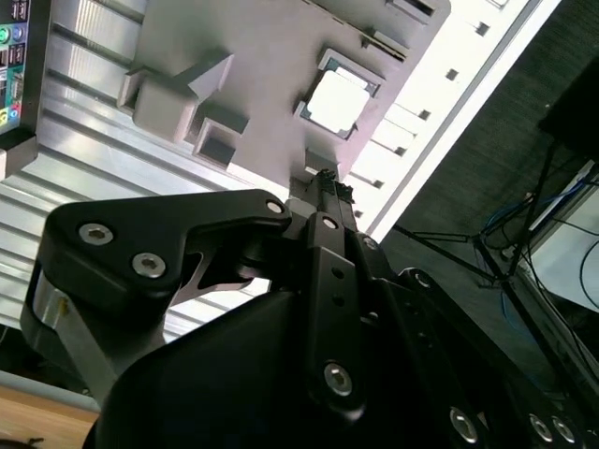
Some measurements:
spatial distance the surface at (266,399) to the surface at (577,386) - 99cm
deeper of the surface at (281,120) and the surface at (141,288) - The surface at (281,120)
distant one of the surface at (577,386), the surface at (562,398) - The surface at (562,398)
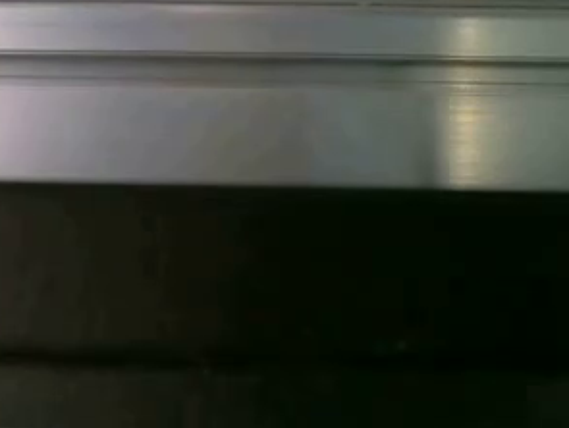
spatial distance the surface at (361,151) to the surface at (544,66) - 6cm
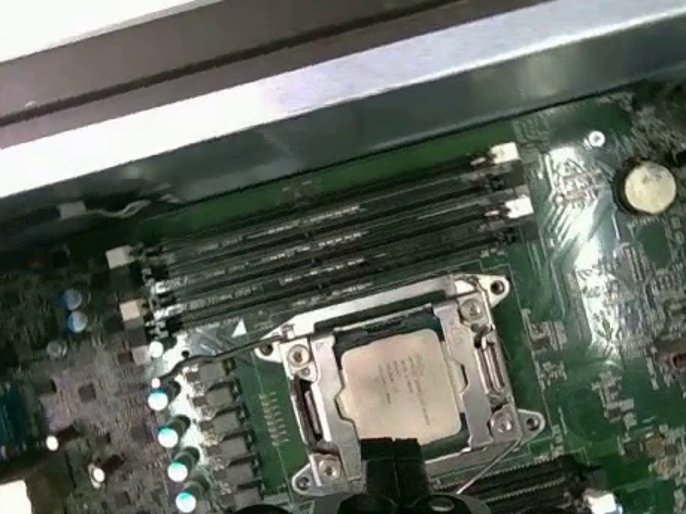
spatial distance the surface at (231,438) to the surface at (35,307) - 9cm
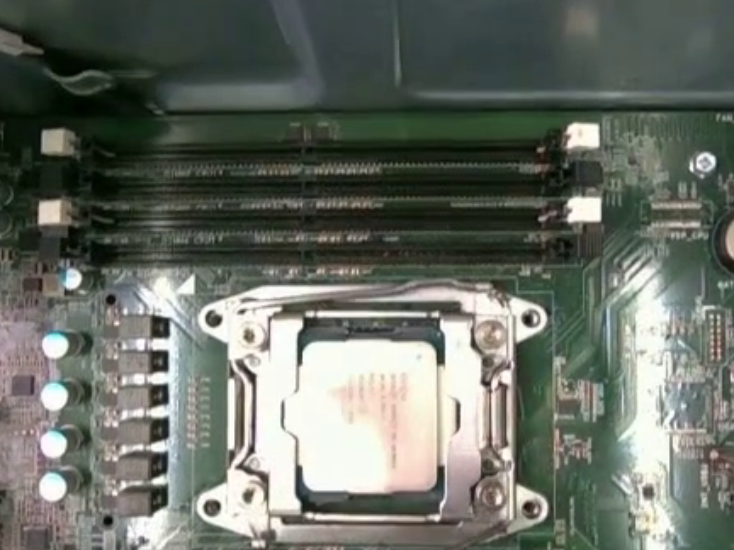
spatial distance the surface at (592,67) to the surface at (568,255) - 5cm
